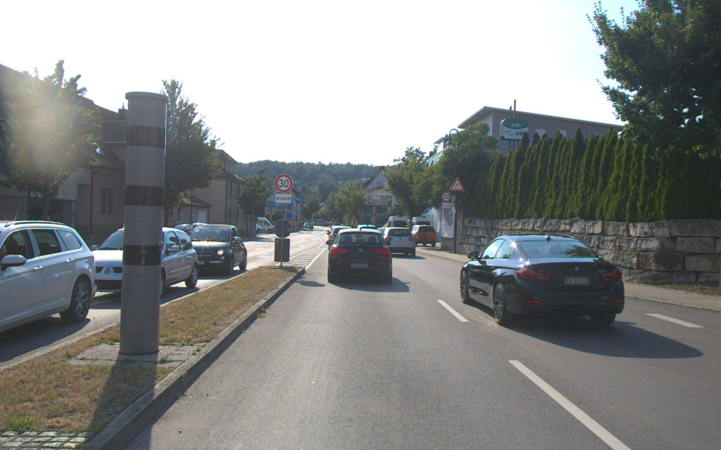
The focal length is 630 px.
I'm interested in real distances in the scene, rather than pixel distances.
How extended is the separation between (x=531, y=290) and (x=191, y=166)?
37.5m

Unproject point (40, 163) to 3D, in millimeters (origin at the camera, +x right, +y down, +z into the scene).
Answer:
(-14460, -2644, 28657)

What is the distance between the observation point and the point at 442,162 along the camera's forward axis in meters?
37.6

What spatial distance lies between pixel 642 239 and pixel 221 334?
14.4 m

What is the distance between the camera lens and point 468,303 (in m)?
12.7

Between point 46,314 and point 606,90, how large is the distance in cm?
1340

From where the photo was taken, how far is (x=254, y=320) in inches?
389

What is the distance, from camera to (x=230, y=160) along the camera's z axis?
248 feet

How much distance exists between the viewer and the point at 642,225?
1856cm

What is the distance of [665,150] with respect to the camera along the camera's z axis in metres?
15.2

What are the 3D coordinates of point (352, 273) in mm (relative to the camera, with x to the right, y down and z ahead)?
(-207, 1186, 16321)

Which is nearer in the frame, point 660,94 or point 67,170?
point 660,94

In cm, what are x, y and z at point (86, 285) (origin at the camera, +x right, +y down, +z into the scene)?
(-422, 89, 977)

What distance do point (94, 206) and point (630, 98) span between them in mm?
35319

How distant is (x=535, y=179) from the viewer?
27.7m

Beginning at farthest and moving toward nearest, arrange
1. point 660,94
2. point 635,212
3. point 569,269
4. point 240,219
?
point 240,219 > point 635,212 > point 660,94 > point 569,269

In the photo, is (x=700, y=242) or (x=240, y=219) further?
(x=240, y=219)

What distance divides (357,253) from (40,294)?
357 inches

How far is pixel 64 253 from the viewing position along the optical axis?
30.9 ft

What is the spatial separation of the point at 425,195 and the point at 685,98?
2778 centimetres

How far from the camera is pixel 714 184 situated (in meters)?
17.3

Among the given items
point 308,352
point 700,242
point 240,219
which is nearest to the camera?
point 308,352

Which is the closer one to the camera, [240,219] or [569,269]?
[569,269]
